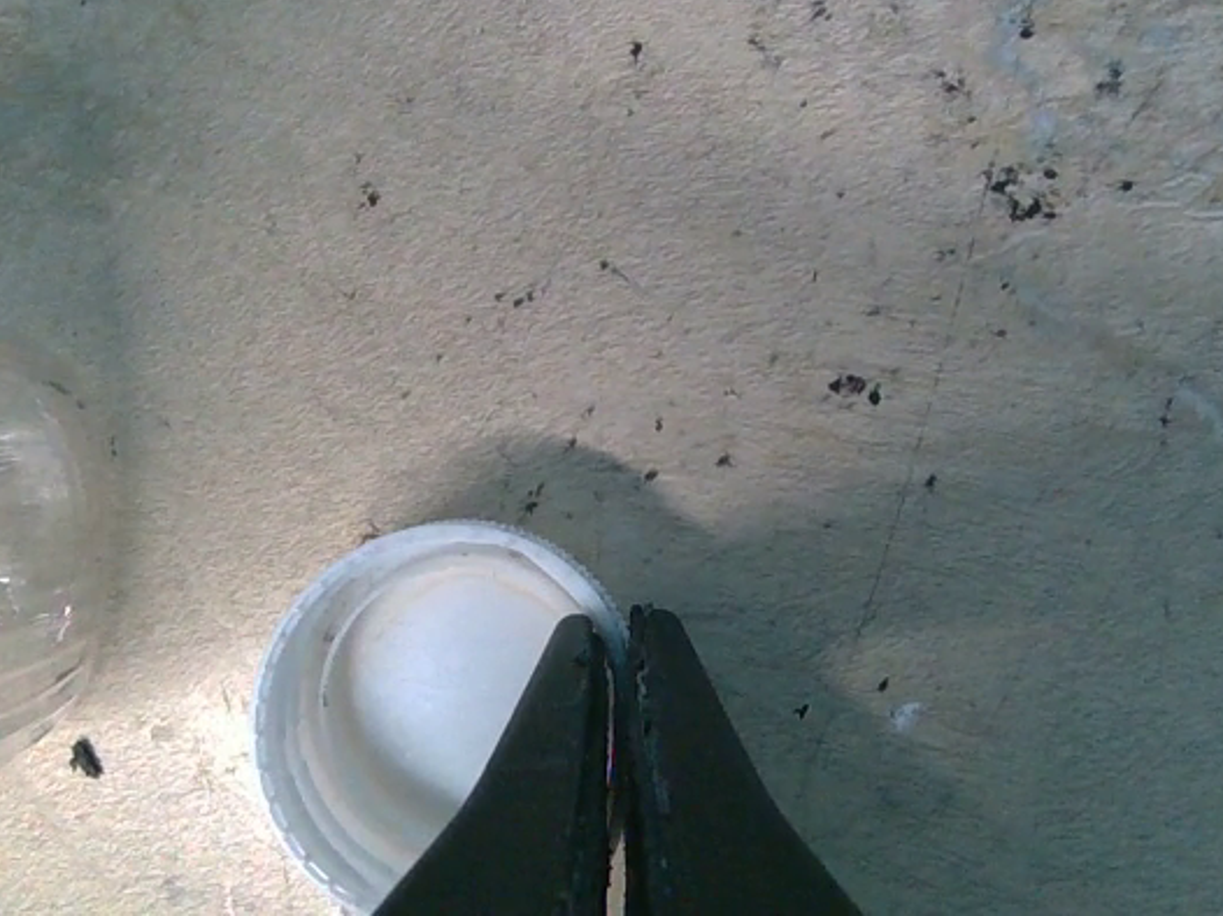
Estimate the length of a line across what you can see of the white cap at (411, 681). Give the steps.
True span ≈ 4.5 cm
Edges: (271, 813), (555, 548)
Span in the image = sqrt((555 - 271)^2 + (813 - 548)^2) = 388 px
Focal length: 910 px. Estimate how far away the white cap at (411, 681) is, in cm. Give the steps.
Distance = focal length * true span / span in the image = 910 * 4.5 / 388 = 10.6 cm
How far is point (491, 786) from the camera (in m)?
0.061
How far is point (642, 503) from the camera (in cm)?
10.1
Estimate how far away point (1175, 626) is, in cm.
8.7
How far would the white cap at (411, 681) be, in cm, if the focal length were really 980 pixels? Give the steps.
Distance = focal length * true span / span in the image = 980 * 4.5 / 388 = 11.4 cm
